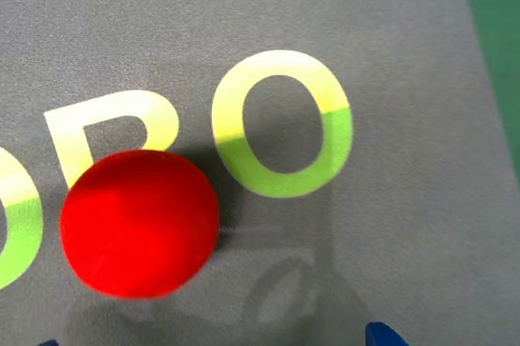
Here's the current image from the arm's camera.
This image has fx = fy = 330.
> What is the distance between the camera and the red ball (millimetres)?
The red ball is at a depth of 69 mm.
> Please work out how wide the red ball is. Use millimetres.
Side to side, the width of the red ball is about 34 mm.
